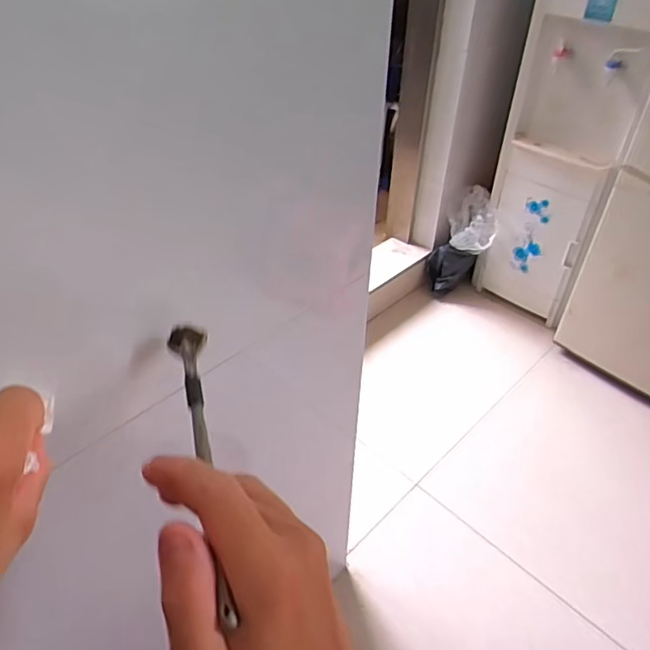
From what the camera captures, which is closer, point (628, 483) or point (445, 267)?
point (628, 483)

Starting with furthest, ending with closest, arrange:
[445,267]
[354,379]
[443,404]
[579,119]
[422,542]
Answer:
[445,267] → [443,404] → [579,119] → [422,542] → [354,379]

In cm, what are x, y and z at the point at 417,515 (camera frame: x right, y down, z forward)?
(16.1, 33.4, 93.8)

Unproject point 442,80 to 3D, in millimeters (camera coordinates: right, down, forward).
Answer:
(247, -512, 1123)

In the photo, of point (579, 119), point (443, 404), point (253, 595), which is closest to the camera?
point (253, 595)

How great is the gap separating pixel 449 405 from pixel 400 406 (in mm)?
107

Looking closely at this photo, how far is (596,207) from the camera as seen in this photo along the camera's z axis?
40.94 inches

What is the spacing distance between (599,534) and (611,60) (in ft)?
3.013

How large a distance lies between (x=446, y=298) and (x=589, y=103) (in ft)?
1.811

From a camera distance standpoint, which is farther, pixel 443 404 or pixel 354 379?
pixel 443 404

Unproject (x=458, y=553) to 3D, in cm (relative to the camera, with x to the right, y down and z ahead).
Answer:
(22.5, 38.4, 90.0)

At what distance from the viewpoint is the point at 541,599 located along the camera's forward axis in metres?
0.831

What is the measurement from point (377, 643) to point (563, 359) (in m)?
0.700

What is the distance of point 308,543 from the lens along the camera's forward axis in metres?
0.247

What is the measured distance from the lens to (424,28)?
3.586ft

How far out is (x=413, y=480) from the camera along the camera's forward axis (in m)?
0.982

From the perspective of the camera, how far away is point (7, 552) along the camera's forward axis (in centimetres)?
23.7

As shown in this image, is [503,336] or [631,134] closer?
[631,134]

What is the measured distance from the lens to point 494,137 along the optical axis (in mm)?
1175

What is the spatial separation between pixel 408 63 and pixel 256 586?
3.835 feet

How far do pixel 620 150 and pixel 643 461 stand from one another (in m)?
0.610

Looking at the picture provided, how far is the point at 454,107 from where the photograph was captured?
3.743 feet

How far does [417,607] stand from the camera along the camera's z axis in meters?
0.832
